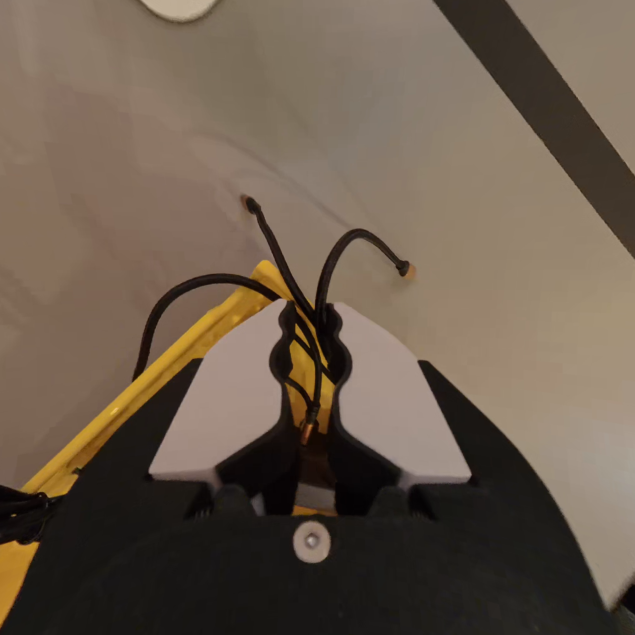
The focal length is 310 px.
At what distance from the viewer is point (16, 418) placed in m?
0.216

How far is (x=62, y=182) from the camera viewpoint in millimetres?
216

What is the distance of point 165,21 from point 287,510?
362mm

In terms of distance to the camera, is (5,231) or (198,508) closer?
(198,508)

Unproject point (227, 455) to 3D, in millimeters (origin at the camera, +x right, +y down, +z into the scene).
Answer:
(-19, 30, 64)

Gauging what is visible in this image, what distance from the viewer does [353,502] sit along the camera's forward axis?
0.727 ft

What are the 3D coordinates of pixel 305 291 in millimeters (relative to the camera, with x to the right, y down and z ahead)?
(-10, -19, 246)

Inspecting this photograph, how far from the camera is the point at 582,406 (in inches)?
11.33

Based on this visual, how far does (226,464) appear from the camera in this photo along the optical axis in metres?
0.062

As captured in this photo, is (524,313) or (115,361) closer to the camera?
(115,361)

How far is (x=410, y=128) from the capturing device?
25.4 cm

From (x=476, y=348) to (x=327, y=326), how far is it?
0.196m

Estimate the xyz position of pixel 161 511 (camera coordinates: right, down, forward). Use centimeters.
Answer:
(-2.9, 3.6, 5.4)

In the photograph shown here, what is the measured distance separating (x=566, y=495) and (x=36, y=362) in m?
0.461

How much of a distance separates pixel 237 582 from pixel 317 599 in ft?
0.039

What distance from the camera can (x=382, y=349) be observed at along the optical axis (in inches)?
3.86

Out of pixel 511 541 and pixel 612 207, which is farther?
pixel 612 207

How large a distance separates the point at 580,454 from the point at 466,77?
34.4 centimetres

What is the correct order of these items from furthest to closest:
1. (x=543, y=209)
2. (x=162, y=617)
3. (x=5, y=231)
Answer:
(x=543, y=209) > (x=5, y=231) > (x=162, y=617)

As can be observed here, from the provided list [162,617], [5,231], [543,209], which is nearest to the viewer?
[162,617]

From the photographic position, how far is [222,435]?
2.70 inches

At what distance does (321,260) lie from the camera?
248 millimetres

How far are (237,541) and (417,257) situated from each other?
247mm
